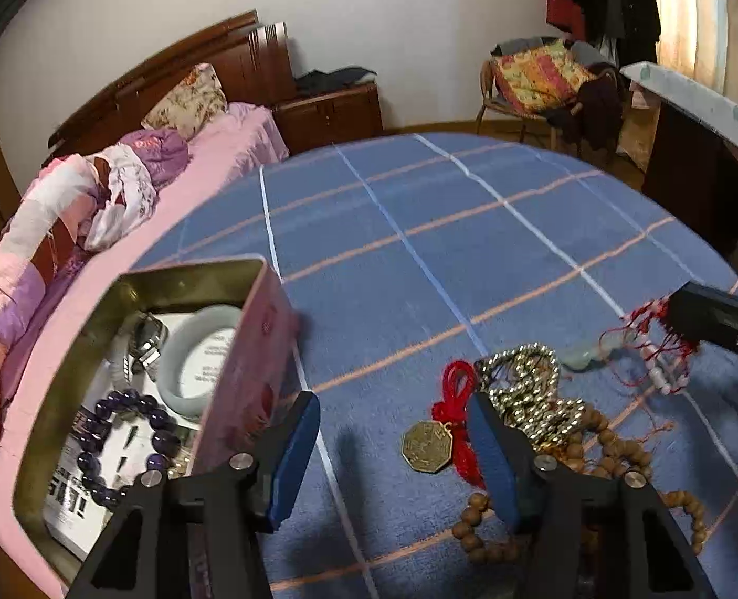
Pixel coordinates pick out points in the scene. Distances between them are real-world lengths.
Q: Tell me how far it is between pixel column 542, row 214 and pixel column 288, row 73.
A: 167.3 cm.
Q: Between pixel column 223, row 289 and pixel column 601, row 90, which is at greater depth?
A: Pixel column 601, row 90.
Q: Now find how far pixel column 392, row 395 is from pixel column 244, row 464.
A: 8.9 cm.
Q: Which one is closer to the lens, pixel column 288, row 73 or pixel column 445, row 420, in this image?
A: Pixel column 445, row 420.
Q: From pixel column 223, row 289, how far is pixel column 601, row 90?
A: 134.6 cm.
Q: depth check: pixel column 542, row 214 beyond pixel column 392, row 395?
A: Yes.
